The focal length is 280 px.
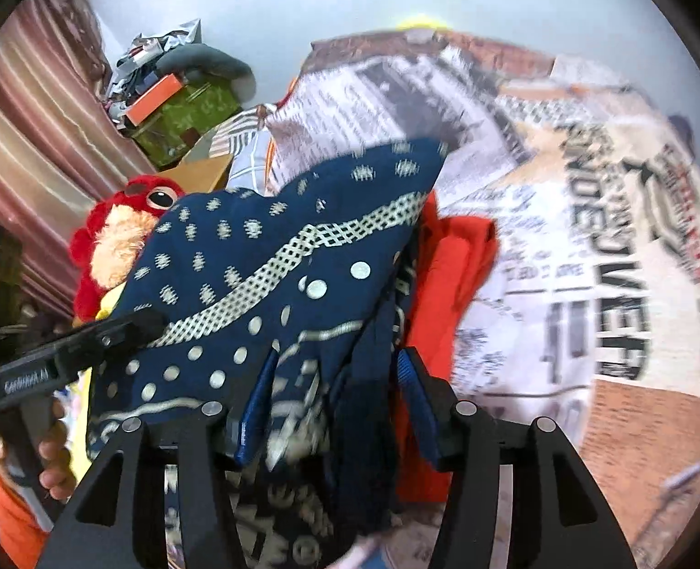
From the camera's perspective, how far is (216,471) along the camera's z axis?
5.0 centimetres

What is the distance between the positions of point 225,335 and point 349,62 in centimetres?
35.5

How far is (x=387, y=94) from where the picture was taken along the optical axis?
272 millimetres

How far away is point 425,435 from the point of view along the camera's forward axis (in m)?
0.075

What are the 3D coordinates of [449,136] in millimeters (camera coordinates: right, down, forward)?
(110, -161, 265)

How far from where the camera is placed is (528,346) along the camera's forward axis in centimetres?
14.6

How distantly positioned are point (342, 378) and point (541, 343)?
12.3 cm

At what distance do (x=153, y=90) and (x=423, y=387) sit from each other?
1378 millimetres

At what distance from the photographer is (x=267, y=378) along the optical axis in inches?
3.54

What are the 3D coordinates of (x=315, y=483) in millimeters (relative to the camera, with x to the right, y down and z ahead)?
(-13, 82, 95)

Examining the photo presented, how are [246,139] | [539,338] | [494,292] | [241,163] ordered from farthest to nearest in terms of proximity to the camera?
[246,139], [241,163], [494,292], [539,338]

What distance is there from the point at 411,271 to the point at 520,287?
0.087 meters

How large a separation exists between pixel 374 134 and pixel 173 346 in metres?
0.269

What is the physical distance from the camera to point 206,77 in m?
0.962

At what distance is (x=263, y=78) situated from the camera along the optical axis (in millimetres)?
1102

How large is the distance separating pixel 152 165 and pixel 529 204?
1.687 meters

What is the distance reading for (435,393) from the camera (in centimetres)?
8.4

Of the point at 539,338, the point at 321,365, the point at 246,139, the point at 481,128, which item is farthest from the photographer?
the point at 246,139

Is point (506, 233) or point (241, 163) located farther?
point (241, 163)

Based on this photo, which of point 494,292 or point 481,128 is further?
point 481,128

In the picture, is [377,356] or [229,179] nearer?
[377,356]

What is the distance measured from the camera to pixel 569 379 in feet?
0.370

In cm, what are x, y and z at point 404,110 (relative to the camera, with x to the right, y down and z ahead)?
(6.3, -19.4, 26.8)
